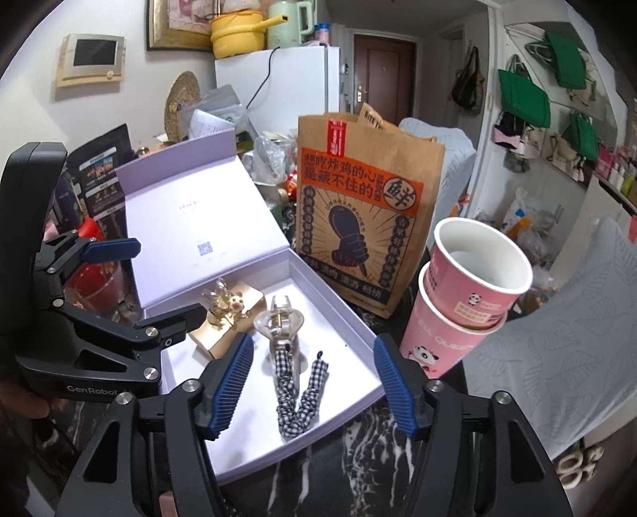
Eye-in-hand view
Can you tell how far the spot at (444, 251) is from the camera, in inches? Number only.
5.7

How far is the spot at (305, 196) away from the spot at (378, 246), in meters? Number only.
0.104

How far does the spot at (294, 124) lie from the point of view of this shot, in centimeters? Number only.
85.0

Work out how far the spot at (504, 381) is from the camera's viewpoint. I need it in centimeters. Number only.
45.0

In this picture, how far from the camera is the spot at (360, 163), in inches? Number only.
8.7

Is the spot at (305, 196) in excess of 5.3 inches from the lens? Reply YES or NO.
YES

